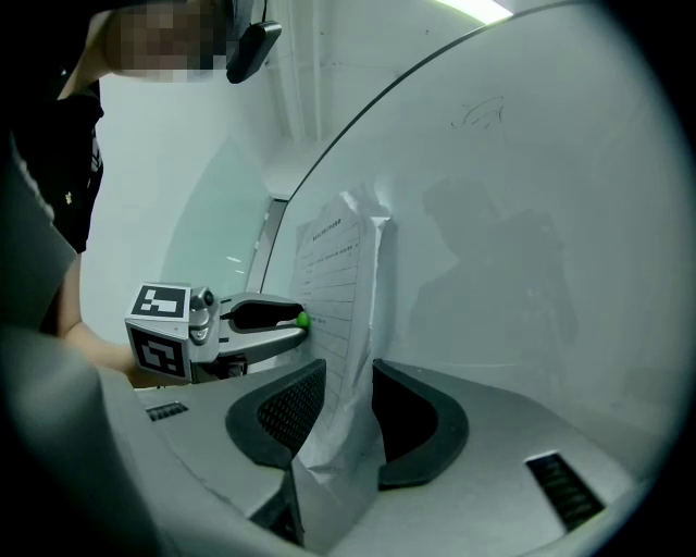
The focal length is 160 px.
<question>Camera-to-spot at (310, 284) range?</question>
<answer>8.3 inches</answer>
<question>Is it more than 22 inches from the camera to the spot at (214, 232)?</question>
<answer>yes</answer>
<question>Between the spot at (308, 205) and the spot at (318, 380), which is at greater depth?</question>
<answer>the spot at (308, 205)</answer>
